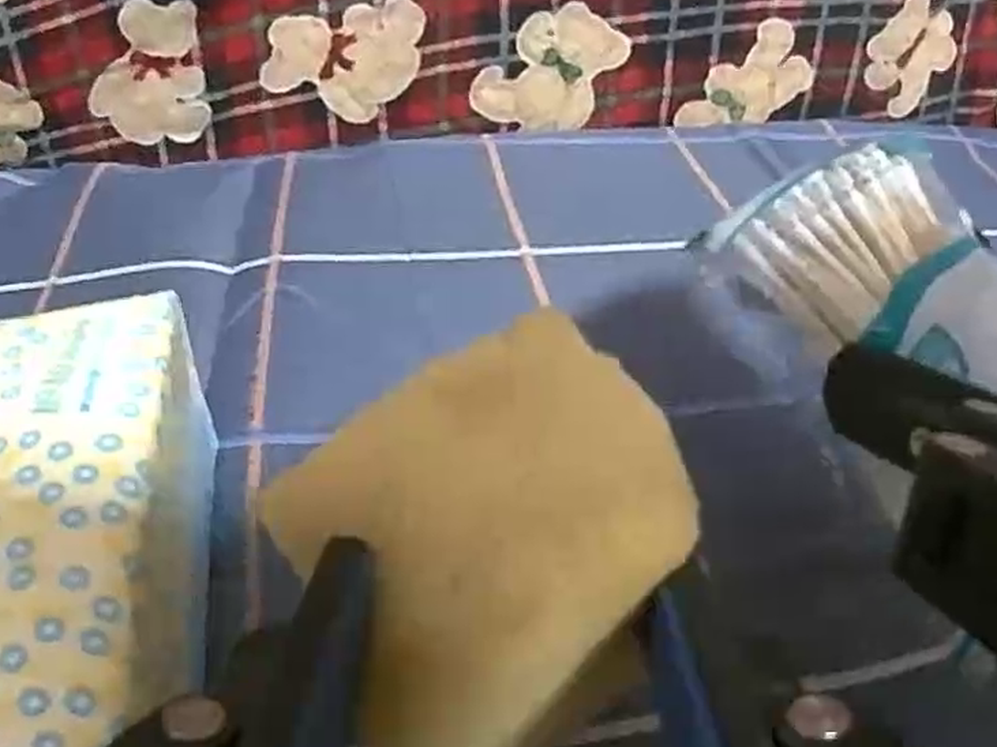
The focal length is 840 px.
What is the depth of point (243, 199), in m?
0.321
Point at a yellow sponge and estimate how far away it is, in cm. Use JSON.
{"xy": [520, 498], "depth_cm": 11.2}
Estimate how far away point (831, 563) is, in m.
0.187
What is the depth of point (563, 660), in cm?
10.0
